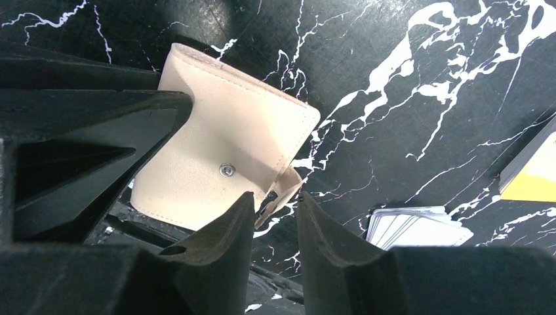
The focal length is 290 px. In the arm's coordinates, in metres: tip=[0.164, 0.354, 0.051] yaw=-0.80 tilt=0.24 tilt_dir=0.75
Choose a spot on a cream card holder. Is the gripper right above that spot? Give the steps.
Cream card holder: pixel (246, 130)
Where the gripper would land: (274, 175)
Offset right in the picture ≈ -0.015 m
Offset up in the picture ≈ 0.028 m
Picture right, in the arm's axes = (cos(yaw), sin(yaw)) = (cos(-0.80), sin(-0.80)) = (0.697, -0.717)
Picture up, in the arm's axes = (-sin(yaw), cos(yaw)) = (0.717, 0.697)
Move = offset right × picture right + offset up × picture up = -0.015 × (0.697, -0.717) + 0.028 × (0.717, 0.697) = (0.010, 0.030) m
New position = tip + move = (0.164, 0.354) + (0.010, 0.030) = (0.174, 0.384) m
Length of the move = √(0.010² + 0.030²) = 0.032 m
Lined up (within 0.02 m)? 0.032 ≥ 0.02, so no
